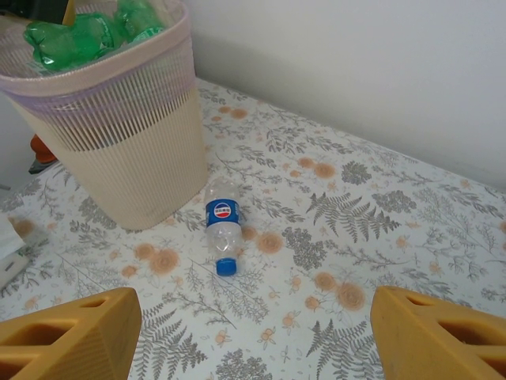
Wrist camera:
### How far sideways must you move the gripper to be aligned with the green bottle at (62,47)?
9.5 in to the left.

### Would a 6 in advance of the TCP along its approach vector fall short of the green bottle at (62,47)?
Yes.

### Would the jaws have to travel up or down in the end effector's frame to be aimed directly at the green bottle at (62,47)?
Up.

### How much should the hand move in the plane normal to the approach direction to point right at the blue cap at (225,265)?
1.7 in to the left, 9.1 in down.

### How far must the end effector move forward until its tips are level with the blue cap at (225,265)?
About 11.6 in.

